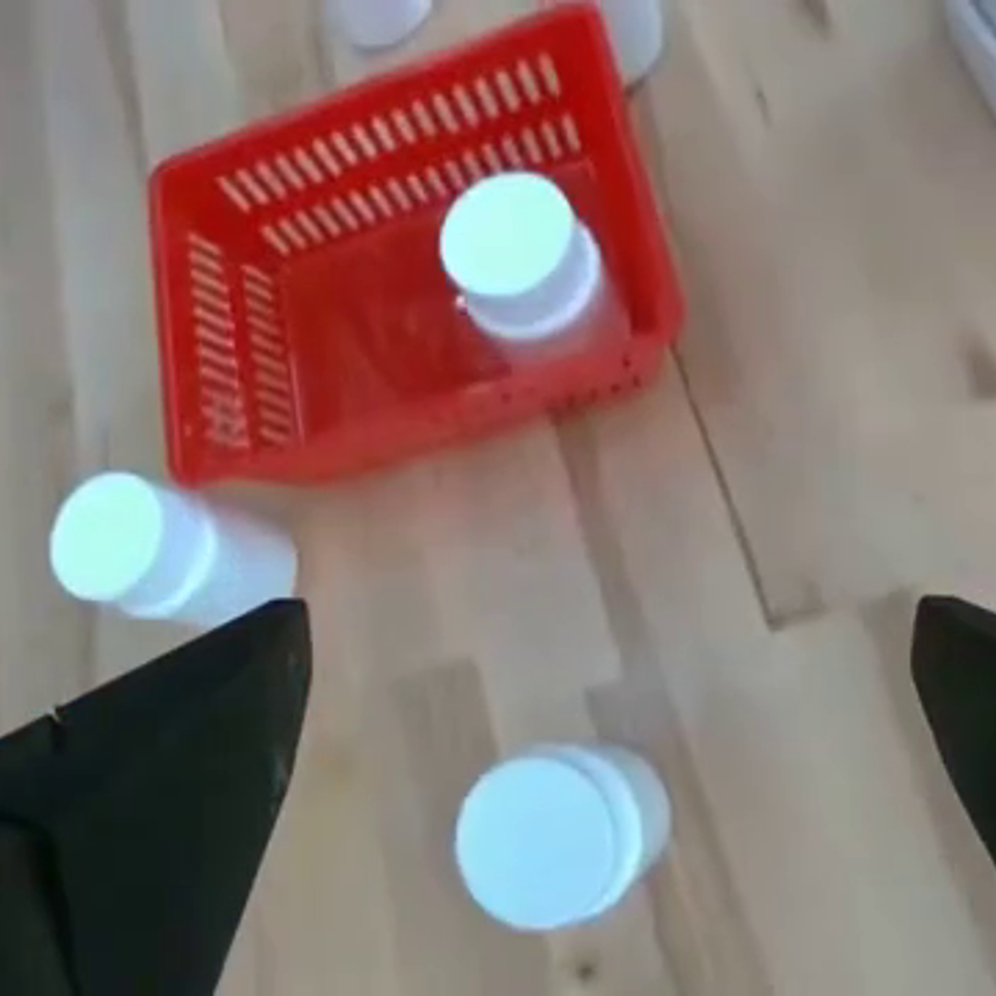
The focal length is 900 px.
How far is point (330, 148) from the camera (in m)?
0.291
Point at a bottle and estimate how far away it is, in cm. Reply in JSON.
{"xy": [554, 834], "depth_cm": 19.5}
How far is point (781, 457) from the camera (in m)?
0.274
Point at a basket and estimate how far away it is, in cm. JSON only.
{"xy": [408, 250], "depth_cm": 32.2}
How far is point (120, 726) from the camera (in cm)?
7.2
